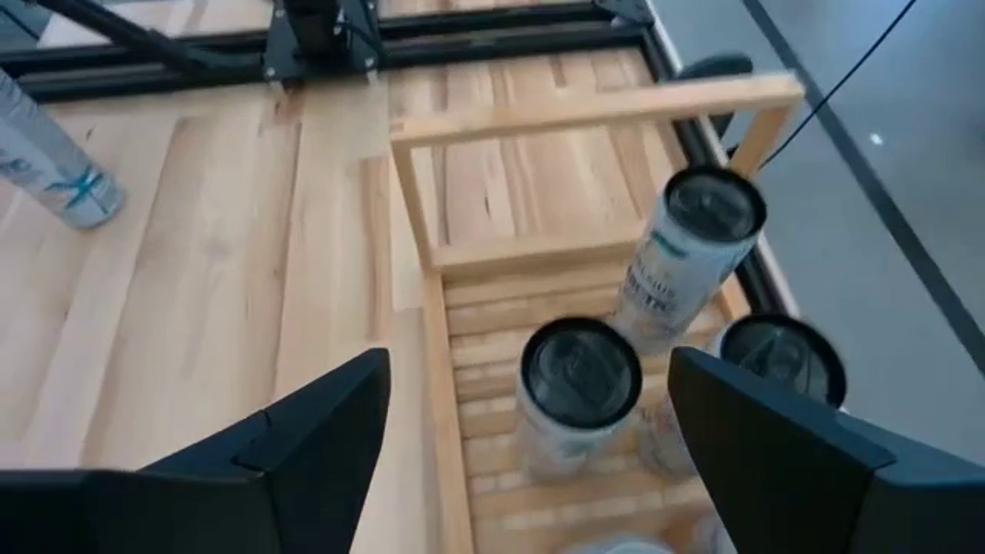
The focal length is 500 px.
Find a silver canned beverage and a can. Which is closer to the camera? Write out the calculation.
Silver canned beverage: at (46, 163), depth ≈ 41.8 cm
Can: at (710, 214), depth ≈ 27.0 cm
Comparison: 27.0 < 41.8
Answer: can
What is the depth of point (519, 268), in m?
0.43
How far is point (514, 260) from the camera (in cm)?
42.0
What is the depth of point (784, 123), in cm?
32.7
